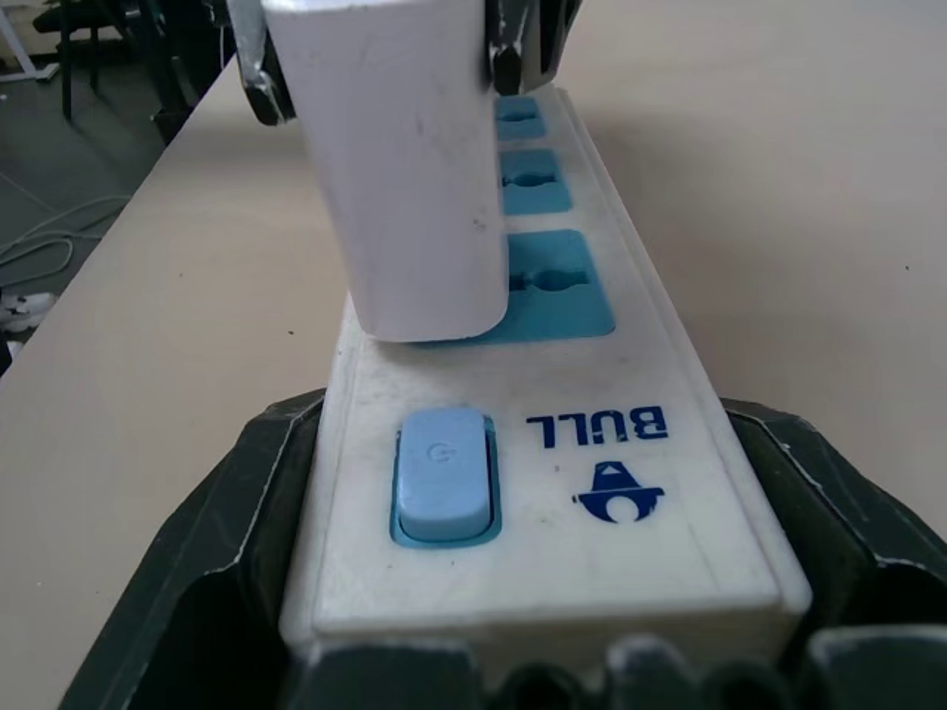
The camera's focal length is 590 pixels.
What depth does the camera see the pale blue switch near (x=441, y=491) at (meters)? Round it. 0.07 meters
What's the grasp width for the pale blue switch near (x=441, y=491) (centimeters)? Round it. 1 centimeter
